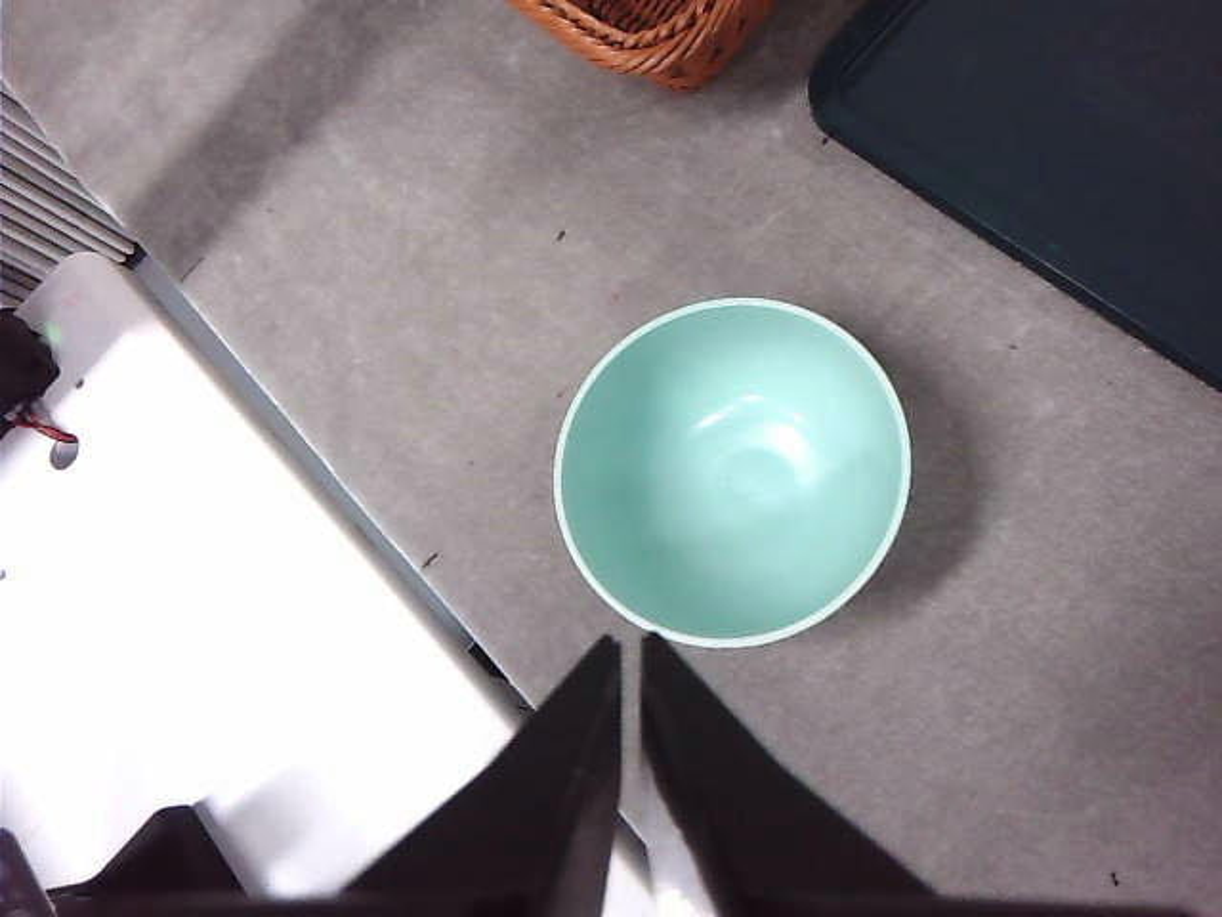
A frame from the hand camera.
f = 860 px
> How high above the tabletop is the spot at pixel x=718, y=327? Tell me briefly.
It's 4 cm up.
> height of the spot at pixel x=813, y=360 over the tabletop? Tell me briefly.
Its height is 3 cm.
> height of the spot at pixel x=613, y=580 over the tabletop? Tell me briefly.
Its height is 4 cm.
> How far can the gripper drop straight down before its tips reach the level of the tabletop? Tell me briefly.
The tips are 21 cm up.
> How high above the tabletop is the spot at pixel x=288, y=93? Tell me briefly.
It's 0 cm up.
